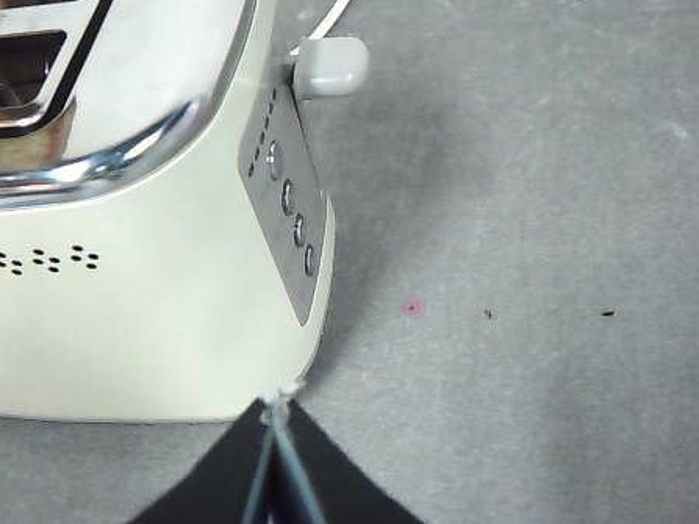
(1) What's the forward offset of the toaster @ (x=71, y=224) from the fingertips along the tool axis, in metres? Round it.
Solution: It's 0.09 metres.
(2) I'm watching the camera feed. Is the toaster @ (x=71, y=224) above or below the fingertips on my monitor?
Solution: In the photo, the toaster @ (x=71, y=224) is above the fingertips.
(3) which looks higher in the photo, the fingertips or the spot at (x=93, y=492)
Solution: The fingertips are higher in the photo.
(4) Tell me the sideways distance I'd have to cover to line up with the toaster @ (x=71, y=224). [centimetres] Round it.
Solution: Around 6 centimetres to the left.
